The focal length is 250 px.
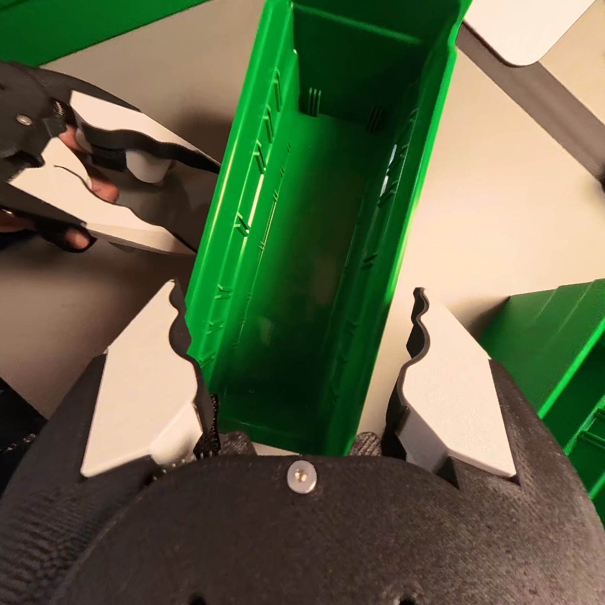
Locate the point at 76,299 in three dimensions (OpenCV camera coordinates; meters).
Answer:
(-0.229, -0.003, 0.257)

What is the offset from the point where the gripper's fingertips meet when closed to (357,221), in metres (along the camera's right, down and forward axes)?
(0.050, -0.057, 0.070)

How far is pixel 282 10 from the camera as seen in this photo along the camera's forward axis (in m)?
0.151

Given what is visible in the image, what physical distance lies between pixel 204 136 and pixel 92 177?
110 mm

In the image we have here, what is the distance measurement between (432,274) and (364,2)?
211 mm

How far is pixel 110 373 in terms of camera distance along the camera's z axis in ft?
0.246

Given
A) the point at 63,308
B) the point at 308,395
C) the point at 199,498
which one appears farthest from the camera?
the point at 63,308

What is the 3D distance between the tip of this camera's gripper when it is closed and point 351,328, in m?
0.048

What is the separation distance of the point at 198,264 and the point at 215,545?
0.385ft

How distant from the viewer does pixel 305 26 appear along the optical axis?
0.167 m

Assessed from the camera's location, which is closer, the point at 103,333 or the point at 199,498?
the point at 199,498

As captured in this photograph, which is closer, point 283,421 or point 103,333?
point 283,421

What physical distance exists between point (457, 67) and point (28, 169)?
0.377 m

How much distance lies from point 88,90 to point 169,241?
0.120 metres

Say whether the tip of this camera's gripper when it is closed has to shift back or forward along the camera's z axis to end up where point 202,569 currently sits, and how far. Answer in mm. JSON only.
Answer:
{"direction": "back", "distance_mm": 113}

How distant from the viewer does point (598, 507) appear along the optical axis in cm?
18.3

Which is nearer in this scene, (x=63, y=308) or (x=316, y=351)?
(x=316, y=351)

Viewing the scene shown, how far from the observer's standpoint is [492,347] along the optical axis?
0.238 meters

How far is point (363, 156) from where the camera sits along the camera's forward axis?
22.5 cm

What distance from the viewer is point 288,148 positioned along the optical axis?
8.60 inches

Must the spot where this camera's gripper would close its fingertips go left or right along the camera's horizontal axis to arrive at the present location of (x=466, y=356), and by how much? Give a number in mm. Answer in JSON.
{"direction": "right", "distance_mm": 56}

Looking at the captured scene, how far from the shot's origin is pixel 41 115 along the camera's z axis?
158mm

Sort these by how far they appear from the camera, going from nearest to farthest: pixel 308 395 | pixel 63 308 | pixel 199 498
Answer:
pixel 199 498 → pixel 308 395 → pixel 63 308

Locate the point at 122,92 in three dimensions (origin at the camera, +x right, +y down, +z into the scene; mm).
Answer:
(-181, -212, 256)

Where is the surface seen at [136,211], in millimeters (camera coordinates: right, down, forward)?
(-168, -92, 257)

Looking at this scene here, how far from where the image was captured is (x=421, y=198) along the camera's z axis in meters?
0.262

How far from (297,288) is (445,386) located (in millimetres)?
158
